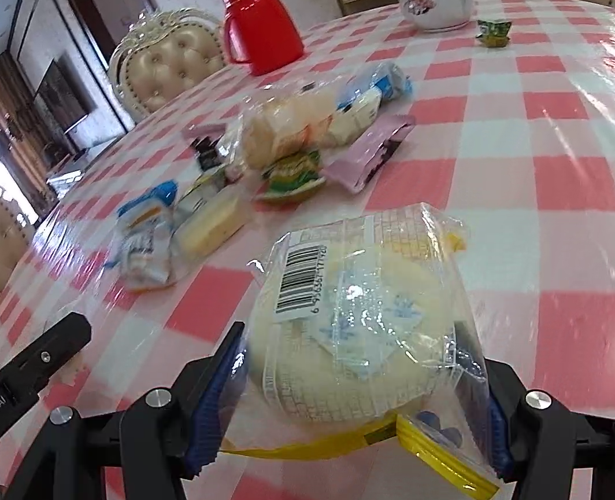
Compare the depth of point x=612, y=306 and point x=126, y=438. Which is farther? Answer in a sentence.
Point x=612, y=306 is deeper.
how far between point x=77, y=125 and point x=306, y=6
[cm] Roughly is fine. Tell me briefly.
roughly 338 cm
Tell me the distance from the camera to point x=47, y=191. [cm] Roughly is fine. Tell me briefly.
Around 391 cm.
Roughly how much farther back than point x=373, y=239 is point x=306, y=6 in cm? Roughly is fine. Tell me briefly.
About 106 cm further away.
Please report the distance between the lens and point x=77, y=125. [cm] Roughly is fine. Answer in a sentence.
The depth is 325 cm.
Would point x=482, y=259 be more than 40 cm from the camera in this shot?
No
